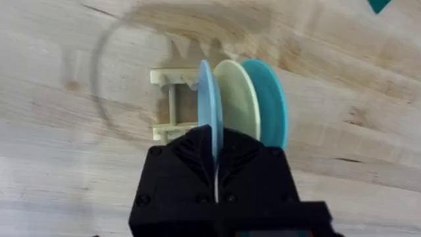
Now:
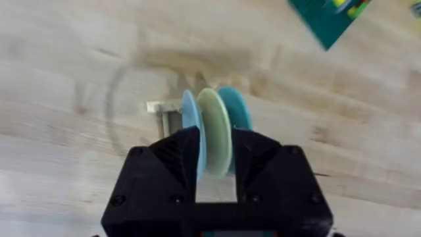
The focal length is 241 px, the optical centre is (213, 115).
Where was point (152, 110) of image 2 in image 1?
[157, 83]
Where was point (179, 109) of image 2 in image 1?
[191, 85]
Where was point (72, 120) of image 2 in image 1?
[60, 95]
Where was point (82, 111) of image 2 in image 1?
[73, 86]
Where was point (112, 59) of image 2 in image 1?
[106, 18]
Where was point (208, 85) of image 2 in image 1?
[227, 54]
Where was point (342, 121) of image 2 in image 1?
[384, 101]
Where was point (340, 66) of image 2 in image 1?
[392, 32]
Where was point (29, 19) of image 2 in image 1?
out of view
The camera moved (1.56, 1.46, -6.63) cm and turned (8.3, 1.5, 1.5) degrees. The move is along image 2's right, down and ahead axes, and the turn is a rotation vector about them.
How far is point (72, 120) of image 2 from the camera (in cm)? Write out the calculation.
In image 1: (60, 95)
Lens distortion: small
With the camera's turn undone = (60, 95) rotated by (-8.3, -1.5, -1.5) degrees = (51, 134)
Parallax in x = 51 - 72 = -21 px
Pixels from centre = 51 - 213 = -162 px
Depth = (focal length * move right - pixels from centre * move ahead) / parallax = (241 * 1.56 - (-162) * (-6.63)) / (-21) = (375.96 - 1074.06) / (-21) = -698.1 / (-21) = 33.2 cm
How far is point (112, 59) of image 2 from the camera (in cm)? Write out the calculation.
In image 1: (106, 18)
Lens distortion: small
With the camera's turn undone = (106, 18) rotated by (-8.3, -1.5, -1.5) degrees = (101, 58)
Parallax in x = 101 - 112 = -11 px
Pixels from centre = 101 - 213 = -112 px
Depth = (focal length * move right - pixels from centre * move ahead) / parallax = (241 * 1.56 - (-112) * (-6.63)) / (-11) = (375.96 - 742.56) / (-11) = -366.6 / (-11) = 33.3 cm
